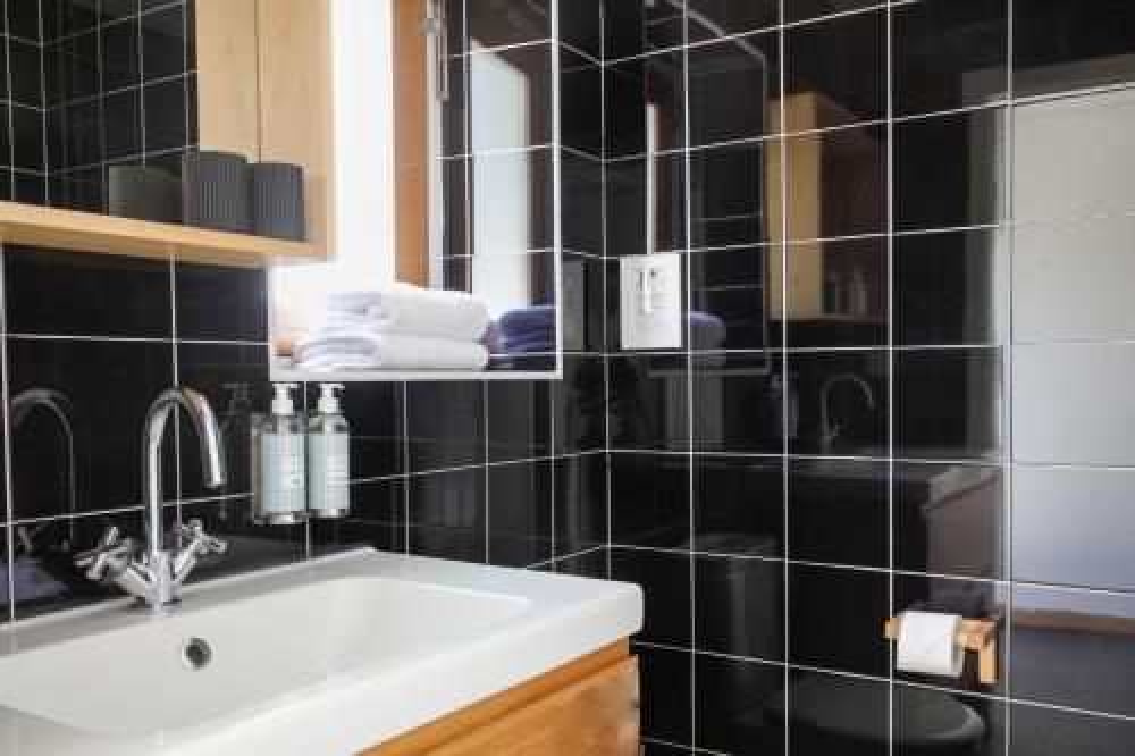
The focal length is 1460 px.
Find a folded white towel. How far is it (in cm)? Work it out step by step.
Pixel: (387, 353)
Opposite edges: (296, 350), (486, 355)
Span in the image = sqrt((486 - 296)**2 + (355 - 350)**2) = 190 px
Actual span ~ 27.2 cm
Distance from the camera = focal length * actual span / span in the image = 1460 * 27.2 / 190 = 209.0 cm
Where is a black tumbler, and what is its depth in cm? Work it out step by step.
Pixel: (216, 191)
Opposite edges: (200, 153), (234, 232)
Span in the image = sqrt((234 - 200)**2 + (232 - 153)**2) = 86 px
Actual span ~ 10.6 cm
Distance from the camera = focal length * actual span / span in the image = 1460 * 10.6 / 86 = 180.0 cm
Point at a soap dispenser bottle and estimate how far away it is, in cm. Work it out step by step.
Pixel: (280, 464)
Opposite edges: (278, 523), (280, 384)
Span in the image = sqrt((280 - 278)**2 + (523 - 384)**2) = 139 px
Actual span ~ 18.1 cm
Distance from the camera = focal length * actual span / span in the image = 1460 * 18.1 / 139 = 190.1 cm
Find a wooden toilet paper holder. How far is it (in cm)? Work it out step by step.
Pixel: (965, 639)
Opposite edges: (890, 618), (995, 650)
Span in the image = sqrt((995 - 890)**2 + (650 - 618)**2) = 110 px
Actual span ~ 16.6 cm
Distance from the camera = focal length * actual span / span in the image = 1460 * 16.6 / 110 = 220.3 cm
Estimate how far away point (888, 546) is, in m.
2.387
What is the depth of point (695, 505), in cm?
258.7
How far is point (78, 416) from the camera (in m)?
1.756
